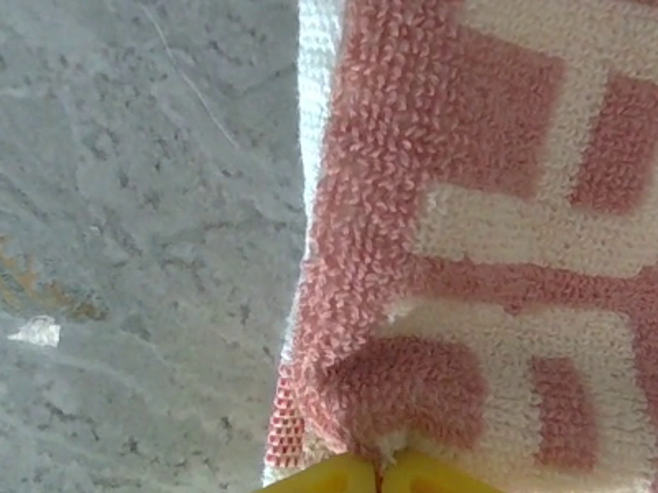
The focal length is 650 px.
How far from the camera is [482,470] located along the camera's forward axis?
8.7 centimetres

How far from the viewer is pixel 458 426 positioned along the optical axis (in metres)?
0.086

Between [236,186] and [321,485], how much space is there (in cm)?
4.0

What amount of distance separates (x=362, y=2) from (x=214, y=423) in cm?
6.3

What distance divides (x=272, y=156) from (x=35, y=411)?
49 millimetres

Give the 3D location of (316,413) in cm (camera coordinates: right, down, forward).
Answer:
(-0.2, 2.2, 8.6)

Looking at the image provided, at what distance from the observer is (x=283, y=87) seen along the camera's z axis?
8.5 centimetres

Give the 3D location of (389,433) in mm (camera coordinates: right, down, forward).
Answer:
(8, 24, 84)

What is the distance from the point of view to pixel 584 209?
0.088m

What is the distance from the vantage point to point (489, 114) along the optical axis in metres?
0.082

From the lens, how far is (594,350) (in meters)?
0.092

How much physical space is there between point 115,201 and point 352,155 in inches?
1.25

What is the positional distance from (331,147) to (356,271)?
1.6 cm

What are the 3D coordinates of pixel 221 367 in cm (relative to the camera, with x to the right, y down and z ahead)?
(-1.6, 1.8, 9.5)

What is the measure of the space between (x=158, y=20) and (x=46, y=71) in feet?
0.049

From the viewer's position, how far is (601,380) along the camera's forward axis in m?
0.091

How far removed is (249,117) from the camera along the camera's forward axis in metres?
0.085

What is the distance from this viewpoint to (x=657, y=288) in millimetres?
91
